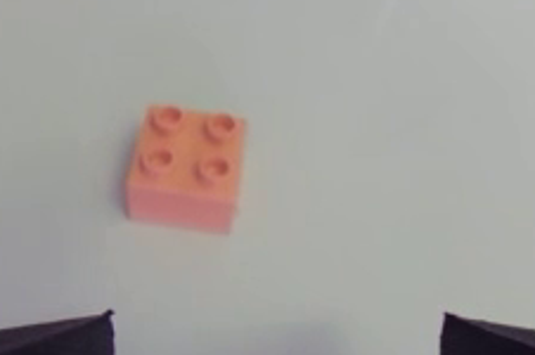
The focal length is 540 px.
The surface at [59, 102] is 0.0 centimeters above the table.
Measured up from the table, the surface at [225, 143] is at 2.1 centimeters.
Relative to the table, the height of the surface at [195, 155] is 2.0 centimeters.
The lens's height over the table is 14.2 centimeters.
